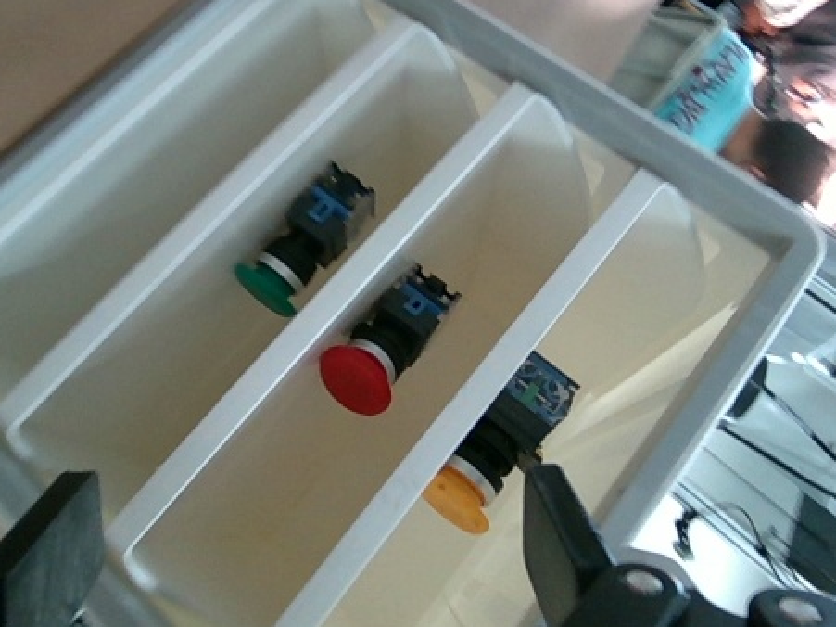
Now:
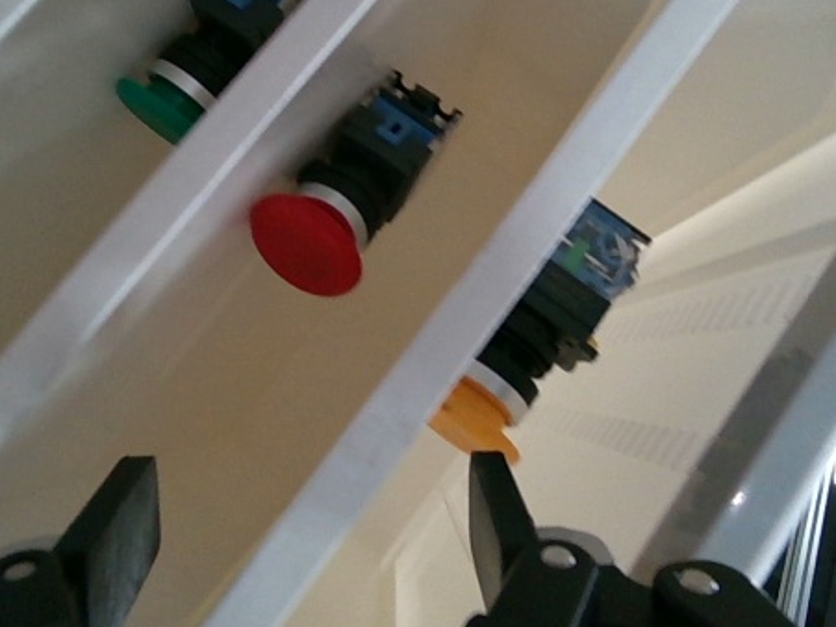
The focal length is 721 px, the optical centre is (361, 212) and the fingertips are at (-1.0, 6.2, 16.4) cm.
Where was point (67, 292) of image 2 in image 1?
[217, 411]
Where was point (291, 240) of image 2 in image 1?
[345, 376]
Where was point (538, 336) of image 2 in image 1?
[504, 446]
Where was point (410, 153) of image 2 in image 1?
[425, 321]
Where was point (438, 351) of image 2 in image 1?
[433, 448]
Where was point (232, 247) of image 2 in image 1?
[307, 380]
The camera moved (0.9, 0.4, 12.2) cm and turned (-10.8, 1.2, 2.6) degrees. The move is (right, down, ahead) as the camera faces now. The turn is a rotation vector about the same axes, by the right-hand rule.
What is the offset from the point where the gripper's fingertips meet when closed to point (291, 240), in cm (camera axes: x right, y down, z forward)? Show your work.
Same point in image 1: (345, 376)
Lens distortion: small
Without the rotation = (345, 376) rotated by (10.8, -1.2, -2.6) degrees = (335, 238)
Shift in x = 335 - 291 = 44 px
Pixels from centre = 335 - 361 = -26 px
Depth = (focal length × move right - pixels from centre × move ahead) / shift = (721 × 0.9 - (-26) × 12.2) / 44 = (648.9 - (-317.2)) / 44 = 966.1 / 44 = 22.0 cm
Right of the camera = (x - centre x) × depth / focal length = (291 - 361) × 22.0 / 721 = -2.1 cm
Down from the camera = (y - centre y) × depth / focal length = (240 - 212) × 22.0 / 721 = 0.9 cm
Offset = (right, down, depth) - fingertips = (-2.1, 0.9, 22.0) - (-1.0, 6.2, 16.4) = (-1.1, -5.3, 5.6) cm
Between the fingers? no
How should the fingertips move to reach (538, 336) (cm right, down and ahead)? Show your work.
Same point in image 1: (504, 446)
Lens distortion: small
Without the rotation = (504, 446) rotated by (10.8, -1.2, -2.6) degrees = (490, 296)
Shift in x = 490 - 538 = -48 px
Pixels from centre = 490 - 361 = 129 px
Depth = (focal length × move right - pixels from centre × move ahead) / shift = (721 × 0.9 - 129 × 12.2) / (-48) = (648.9 - 1573.8) / (-48) = -924.9 / (-48) = 19.3 cm
Right of the camera = (x - centre x) × depth / focal length = (538 - 361) × 19.3 / 721 = 4.7 cm
Down from the camera = (y - centre y) × depth / focal length = (336 - 212) × 19.3 / 721 = 3.3 cm
Offset = (right, down, depth) - fingertips = (4.7, 3.3, 19.3) - (-1.0, 6.2, 16.4) = (5.7, -2.9, 2.9) cm
Between the fingers? no
